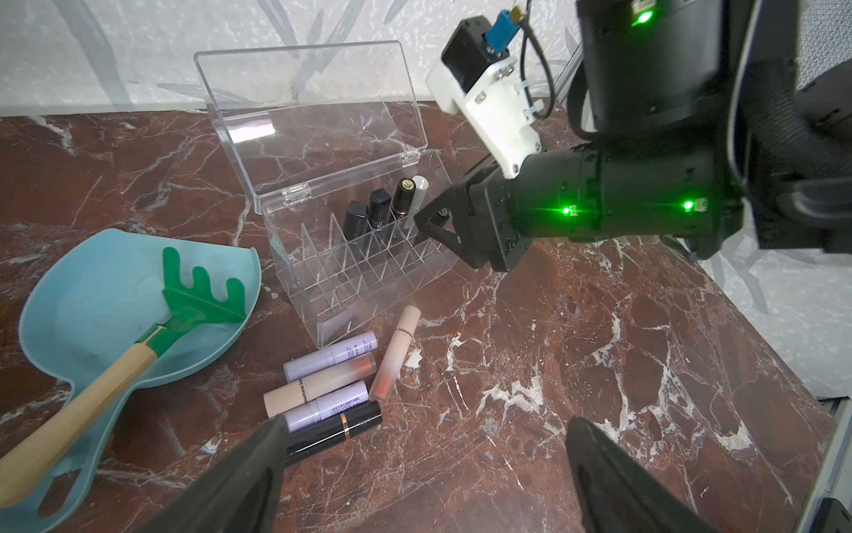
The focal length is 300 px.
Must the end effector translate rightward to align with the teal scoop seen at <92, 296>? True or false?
false

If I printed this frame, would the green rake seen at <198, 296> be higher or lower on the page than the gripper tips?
higher

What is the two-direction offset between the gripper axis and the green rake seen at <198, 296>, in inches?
7.6 in to the left / 1.9 in down

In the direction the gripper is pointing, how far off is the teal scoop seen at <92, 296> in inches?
5.7 in

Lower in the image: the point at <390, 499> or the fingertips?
the point at <390, 499>

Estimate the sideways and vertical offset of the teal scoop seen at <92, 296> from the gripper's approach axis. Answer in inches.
10.7 in to the left / 1.7 in down

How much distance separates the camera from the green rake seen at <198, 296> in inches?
10.0 in

